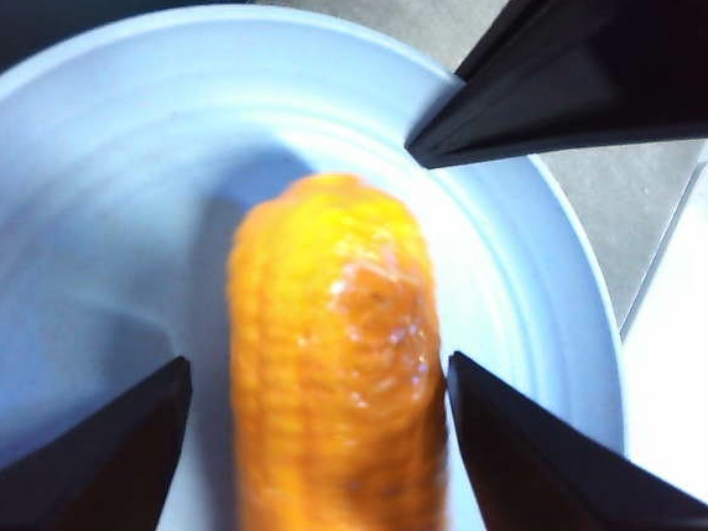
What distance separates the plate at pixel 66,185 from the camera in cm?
Approximately 12.3 cm
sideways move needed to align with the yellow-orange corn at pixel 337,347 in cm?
Right: 0.2 cm
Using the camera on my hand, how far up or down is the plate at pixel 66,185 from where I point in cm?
Up: 3.8 cm
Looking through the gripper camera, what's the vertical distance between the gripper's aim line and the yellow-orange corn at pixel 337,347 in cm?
Up: 1.3 cm
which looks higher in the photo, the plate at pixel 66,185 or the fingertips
The plate at pixel 66,185
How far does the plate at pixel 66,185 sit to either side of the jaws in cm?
Left: 5.6 cm
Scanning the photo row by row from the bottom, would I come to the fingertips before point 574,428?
No
